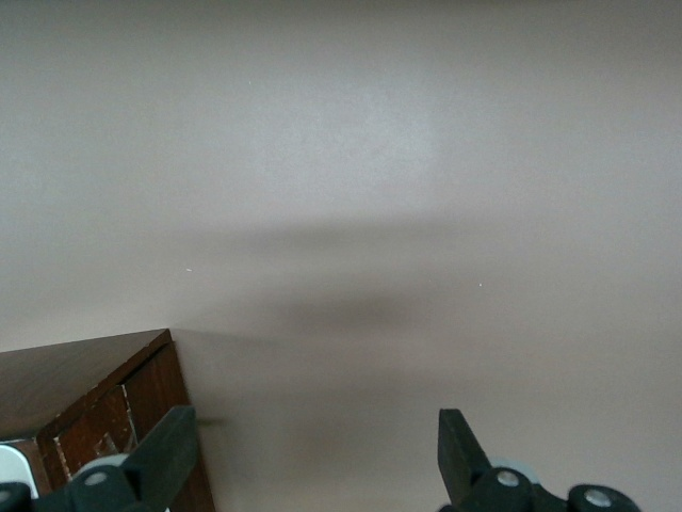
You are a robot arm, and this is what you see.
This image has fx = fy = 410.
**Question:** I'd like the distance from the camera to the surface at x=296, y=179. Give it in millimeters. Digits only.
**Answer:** 450

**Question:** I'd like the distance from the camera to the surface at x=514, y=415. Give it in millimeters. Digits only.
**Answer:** 506

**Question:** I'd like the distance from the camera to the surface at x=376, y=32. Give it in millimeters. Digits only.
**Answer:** 419

